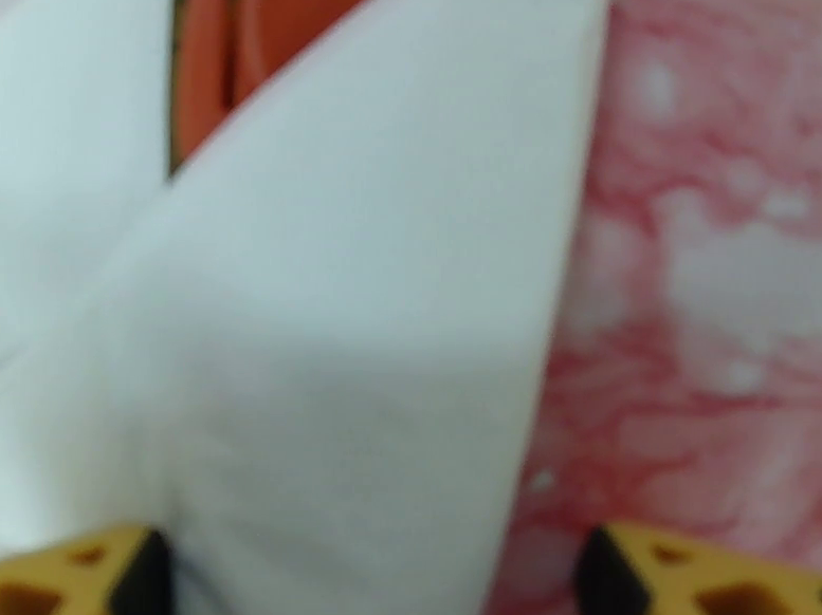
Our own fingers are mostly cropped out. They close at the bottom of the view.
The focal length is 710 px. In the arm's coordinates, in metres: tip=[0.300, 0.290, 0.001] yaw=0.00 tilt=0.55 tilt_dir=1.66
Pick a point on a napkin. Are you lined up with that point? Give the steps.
Napkin: pixel (288, 359)
Where the gripper would land: (397, 575)
Error right in the picture ≈ -0.013 m
Error up in the picture ≈ 0.032 m
Picture right, in the arm's axes = (cos(yaw), sin(yaw)) = (cos(0.00), sin(0.00)) = (1.000, 0.000)
Picture up, in the arm's axes = (-sin(yaw), cos(yaw)) = (0.000, 1.000)
Move = error right × picture right + error up × picture up = -0.013 × (1.000, 0.000) + 0.032 × (0.000, 1.000) = (-0.013, 0.032) m
New position = tip + move = (0.300, 0.290) + (-0.013, 0.032) = (0.287, 0.322) m
Length of the move = √((-0.013)² + 0.032²) = 0.035 m
Lined up (within 0.02 m)? 0.035 ≥ 0.02, so no
